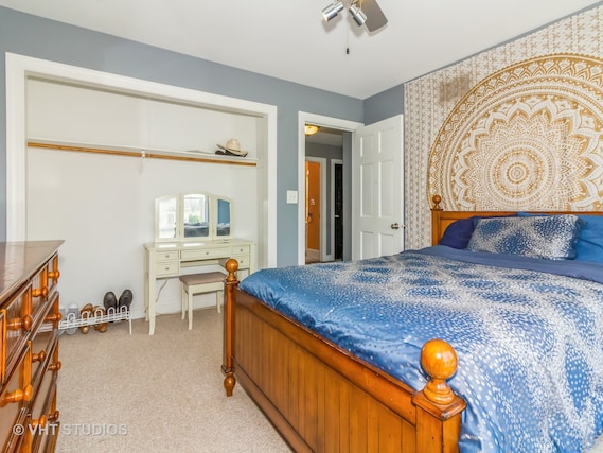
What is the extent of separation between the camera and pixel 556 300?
123 cm

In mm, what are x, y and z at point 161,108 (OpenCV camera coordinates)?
(-1434, -1212, 3521)

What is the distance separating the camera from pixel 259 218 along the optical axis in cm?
375

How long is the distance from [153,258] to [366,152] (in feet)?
8.30

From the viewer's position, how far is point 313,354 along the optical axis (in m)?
1.25

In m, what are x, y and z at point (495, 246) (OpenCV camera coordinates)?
(1.31, 0.14, 2.21)

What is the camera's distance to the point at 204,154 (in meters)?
3.43

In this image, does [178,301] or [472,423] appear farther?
[178,301]

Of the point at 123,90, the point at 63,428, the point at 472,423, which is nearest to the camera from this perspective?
the point at 472,423

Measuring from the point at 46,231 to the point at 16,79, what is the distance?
1.29 m

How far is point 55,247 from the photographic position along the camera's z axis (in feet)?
4.93

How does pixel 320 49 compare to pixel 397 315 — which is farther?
pixel 320 49

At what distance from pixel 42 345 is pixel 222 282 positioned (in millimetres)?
1946

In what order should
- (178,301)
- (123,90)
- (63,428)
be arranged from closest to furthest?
1. (63,428)
2. (123,90)
3. (178,301)

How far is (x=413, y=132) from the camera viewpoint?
137 inches

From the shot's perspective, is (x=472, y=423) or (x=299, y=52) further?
(x=299, y=52)

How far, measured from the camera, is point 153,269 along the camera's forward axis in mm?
3019

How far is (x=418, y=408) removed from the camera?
2.51 ft

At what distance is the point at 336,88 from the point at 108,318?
10.7ft

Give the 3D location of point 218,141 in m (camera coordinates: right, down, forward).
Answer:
(-0.92, -0.95, 3.80)

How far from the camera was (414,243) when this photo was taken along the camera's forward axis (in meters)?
3.45

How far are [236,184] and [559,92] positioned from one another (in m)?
3.07

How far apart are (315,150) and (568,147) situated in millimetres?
4560
